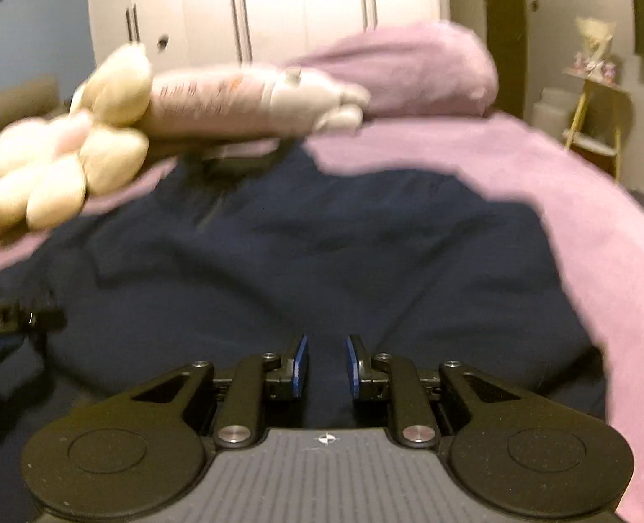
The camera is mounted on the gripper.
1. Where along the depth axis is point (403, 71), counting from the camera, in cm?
55.8
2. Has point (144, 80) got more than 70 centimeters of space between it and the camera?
no
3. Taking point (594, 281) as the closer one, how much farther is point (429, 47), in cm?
37.1
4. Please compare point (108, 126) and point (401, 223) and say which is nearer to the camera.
point (401, 223)
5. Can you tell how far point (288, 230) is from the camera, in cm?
22.5
